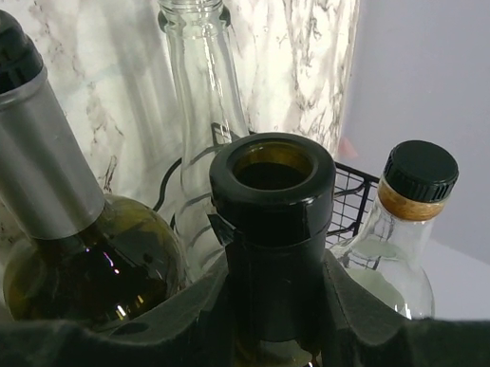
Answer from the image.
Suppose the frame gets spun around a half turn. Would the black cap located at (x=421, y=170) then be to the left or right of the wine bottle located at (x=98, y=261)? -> left
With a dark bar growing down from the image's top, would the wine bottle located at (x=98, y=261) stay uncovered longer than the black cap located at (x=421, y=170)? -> yes
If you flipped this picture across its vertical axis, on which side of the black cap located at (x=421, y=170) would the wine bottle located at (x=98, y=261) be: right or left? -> right
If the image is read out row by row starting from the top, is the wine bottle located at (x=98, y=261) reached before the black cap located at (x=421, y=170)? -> no
